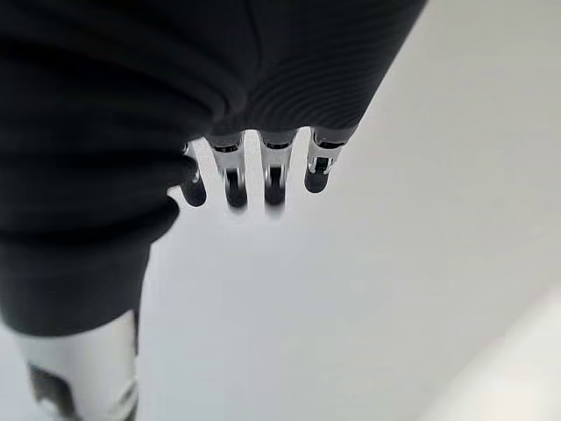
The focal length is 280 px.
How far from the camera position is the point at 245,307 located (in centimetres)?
48.3

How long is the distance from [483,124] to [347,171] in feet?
0.73

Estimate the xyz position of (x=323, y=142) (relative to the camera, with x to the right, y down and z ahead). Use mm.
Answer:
(26, -38, 129)

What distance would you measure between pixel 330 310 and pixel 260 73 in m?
0.46

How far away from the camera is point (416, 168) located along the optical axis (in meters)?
0.46

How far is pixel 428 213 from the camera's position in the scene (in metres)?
0.46

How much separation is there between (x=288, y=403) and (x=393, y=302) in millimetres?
254

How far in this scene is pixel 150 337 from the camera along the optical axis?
492mm

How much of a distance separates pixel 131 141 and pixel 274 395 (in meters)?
0.54

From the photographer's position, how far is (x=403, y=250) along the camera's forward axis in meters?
0.47

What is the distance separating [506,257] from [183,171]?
0.56 metres

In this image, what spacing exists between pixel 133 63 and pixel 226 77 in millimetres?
19

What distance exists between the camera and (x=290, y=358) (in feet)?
1.58

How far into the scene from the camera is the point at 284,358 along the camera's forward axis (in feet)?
1.58

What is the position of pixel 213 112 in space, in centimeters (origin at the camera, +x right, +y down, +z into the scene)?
(-1.3, -2.6, 6.5)

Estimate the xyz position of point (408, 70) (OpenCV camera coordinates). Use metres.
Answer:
(0.228, -0.248, 0.449)

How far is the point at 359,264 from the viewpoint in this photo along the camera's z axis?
471mm

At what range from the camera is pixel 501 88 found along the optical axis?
43.5cm
